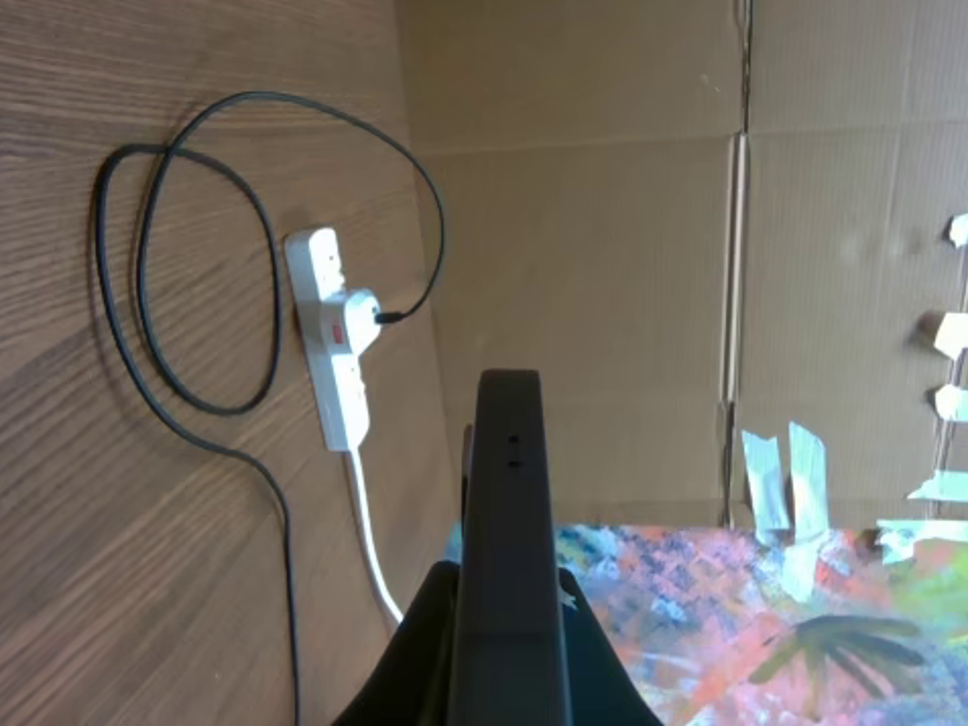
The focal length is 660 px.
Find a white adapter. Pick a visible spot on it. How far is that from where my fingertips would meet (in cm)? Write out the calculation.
Where the fingertips would meet: pixel (505, 595), depth ≈ 9.5 cm
White adapter: pixel (336, 310), depth ≈ 56.4 cm
Ahead = object depth - fingertip depth = 56.4 - 9.5 = 46.9 cm
Right of the fingertips ≈ -14.9 cm
Down from the fingertips ≈ -7.7 cm
Straight-line distance = √(ahead² + right² + down²) = √(46.9² + (-14.9)² + (-7.7)²) = 49.8 cm
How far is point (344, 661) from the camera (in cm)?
65.3
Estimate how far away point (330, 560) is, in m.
0.627
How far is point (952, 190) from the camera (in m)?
0.844
